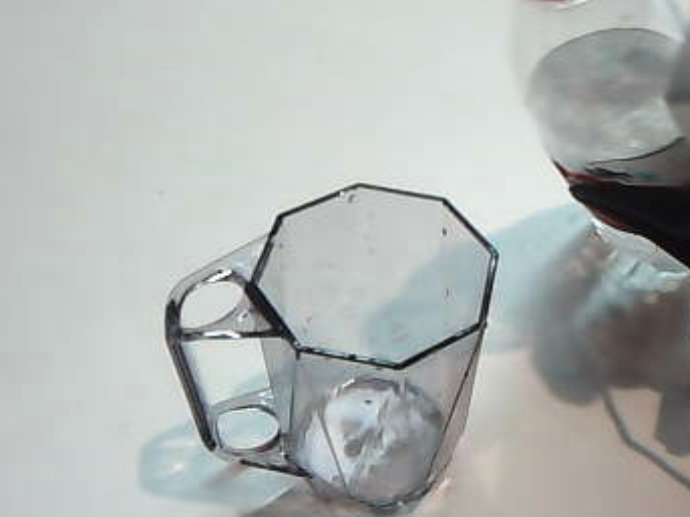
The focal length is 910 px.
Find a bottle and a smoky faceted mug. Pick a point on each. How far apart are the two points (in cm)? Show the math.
Bottle: pixel (598, 21), depth: about 31.6 cm
Smoky faceted mug: pixel (367, 286), depth: about 33.3 cm
Gap across the image: about 12.4 cm
Depth gap = 33.3 - 31.6 = 1.7 cm
Straight-line distance = sqrt(gap across the image^2 + depth gap^2) = sqrt(12.4^2 + 1.7^2) = 12.5 cm
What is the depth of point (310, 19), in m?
0.58
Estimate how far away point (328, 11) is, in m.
0.59
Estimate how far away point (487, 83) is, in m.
0.55
